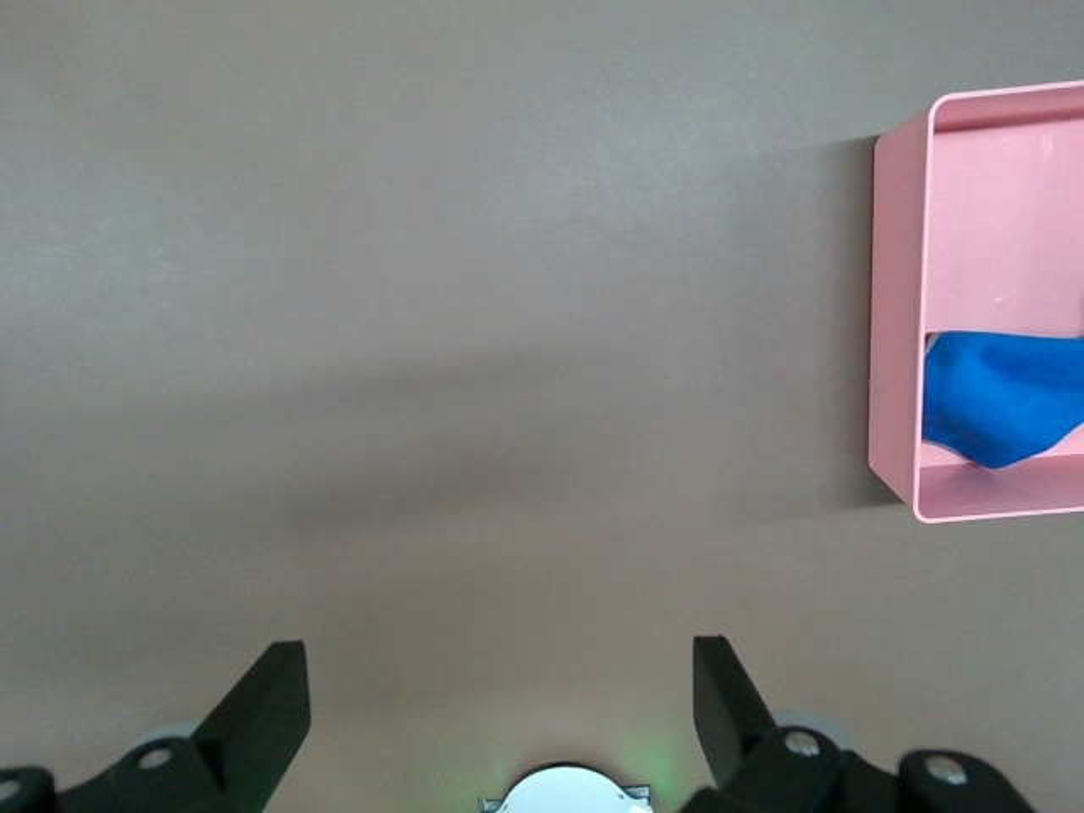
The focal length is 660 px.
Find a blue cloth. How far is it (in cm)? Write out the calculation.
Position in the image: (1003, 398)
Edge pixels: (1003, 334), (1003, 466)
Apparent size = 466 - 334 = 132 px
Physical size ~ 11.7 cm
Distance = focal length * physical size / apparent size = 660 * 11.7 / 132 = 58.5 cm
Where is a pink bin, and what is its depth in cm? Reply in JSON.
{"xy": [979, 176], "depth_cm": 55.3}
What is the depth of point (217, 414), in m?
0.620
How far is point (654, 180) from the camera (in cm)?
56.0
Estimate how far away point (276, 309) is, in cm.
59.5
